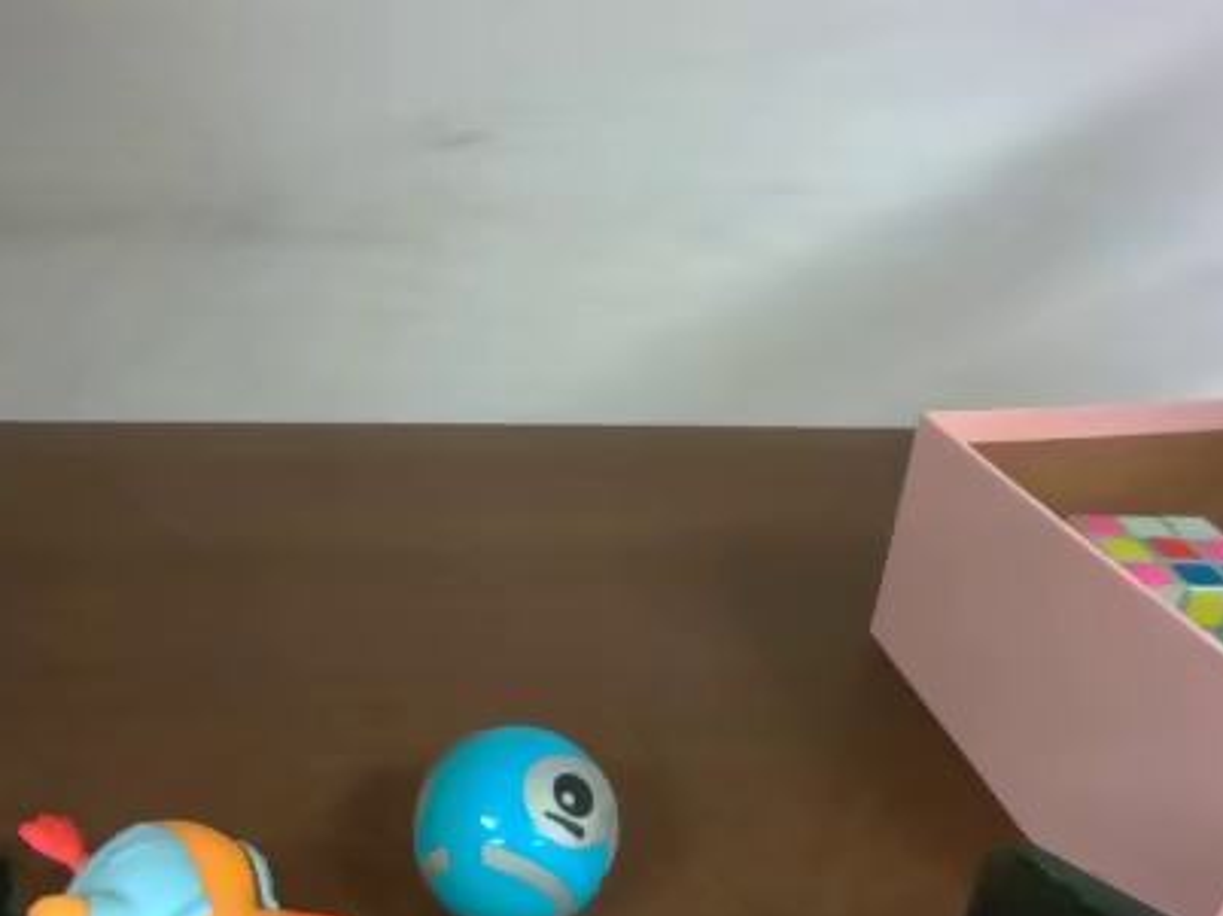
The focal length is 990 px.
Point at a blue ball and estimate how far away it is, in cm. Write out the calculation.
Position in the image: (515, 838)
Endpoints: (415, 829), (616, 829)
Size in pixels = 616 - 415 = 201 px
True size ~ 5.5 cm
Distance from the camera = focal length * true size / size in pixels = 990 * 5.5 / 201 = 27.1 cm
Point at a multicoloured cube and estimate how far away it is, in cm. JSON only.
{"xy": [1178, 552], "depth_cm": 37.1}
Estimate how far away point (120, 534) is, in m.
0.50
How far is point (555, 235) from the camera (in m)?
0.56
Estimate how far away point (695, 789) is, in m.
0.34
